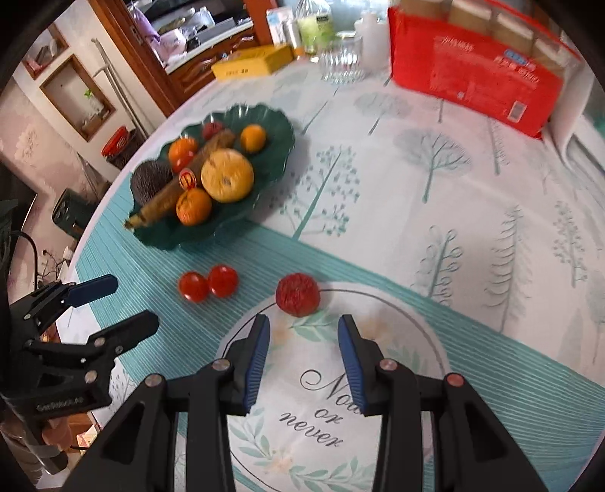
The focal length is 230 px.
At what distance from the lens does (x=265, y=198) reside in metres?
0.23

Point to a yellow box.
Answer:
(252, 62)

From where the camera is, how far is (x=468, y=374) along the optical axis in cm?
13.4

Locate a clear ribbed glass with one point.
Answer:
[340,62]

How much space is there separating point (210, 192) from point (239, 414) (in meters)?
0.20

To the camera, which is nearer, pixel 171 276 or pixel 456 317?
pixel 456 317

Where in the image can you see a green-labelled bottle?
(313, 24)

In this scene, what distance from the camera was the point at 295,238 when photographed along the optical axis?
0.21 m

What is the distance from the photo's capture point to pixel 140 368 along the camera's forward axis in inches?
7.48

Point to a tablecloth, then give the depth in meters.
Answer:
(435,196), 0.196 meters

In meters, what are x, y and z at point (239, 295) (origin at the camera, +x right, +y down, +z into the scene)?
(-0.057, 0.031, 0.199)

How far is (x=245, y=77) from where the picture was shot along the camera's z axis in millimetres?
393

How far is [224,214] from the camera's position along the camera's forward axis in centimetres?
22.9

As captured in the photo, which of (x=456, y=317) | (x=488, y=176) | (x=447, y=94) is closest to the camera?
(x=456, y=317)

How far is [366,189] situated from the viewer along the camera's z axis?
0.21m

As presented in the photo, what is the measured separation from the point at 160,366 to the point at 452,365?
0.27 metres

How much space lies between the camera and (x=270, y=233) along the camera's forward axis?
21.5 cm

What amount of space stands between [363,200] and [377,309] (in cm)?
10.3

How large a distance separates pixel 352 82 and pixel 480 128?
0.22 meters

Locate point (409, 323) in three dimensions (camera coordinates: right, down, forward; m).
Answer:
(0.082, 0.049, 0.162)

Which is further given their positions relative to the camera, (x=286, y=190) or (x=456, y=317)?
(x=286, y=190)
